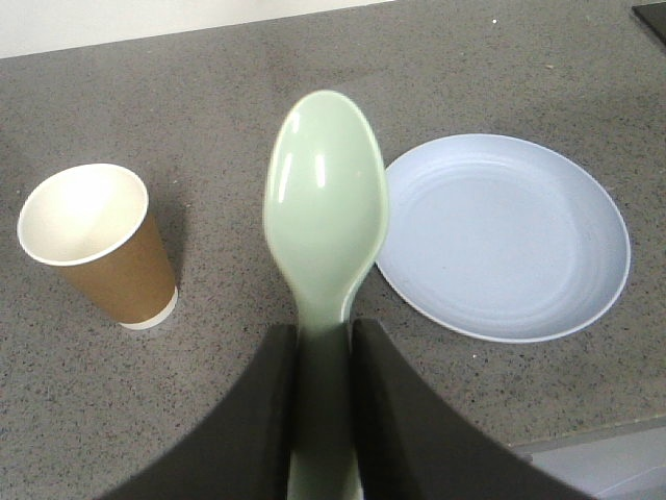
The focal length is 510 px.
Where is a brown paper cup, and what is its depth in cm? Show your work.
Position in the image: (86, 224)
Opposite edges: (42, 184), (175, 285)
Size in pixels = sqrt((175 - 42)^2 + (285 - 184)^2) = 167 px
Actual size: about 12.8 cm
Distance = focal length * actual size / size in pixels = 510 * 12.8 / 167 = 39.1 cm
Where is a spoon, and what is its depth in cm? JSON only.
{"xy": [327, 198], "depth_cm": 13.2}
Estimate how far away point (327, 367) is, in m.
0.115
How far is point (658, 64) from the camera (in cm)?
60.8
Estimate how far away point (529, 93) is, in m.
0.590
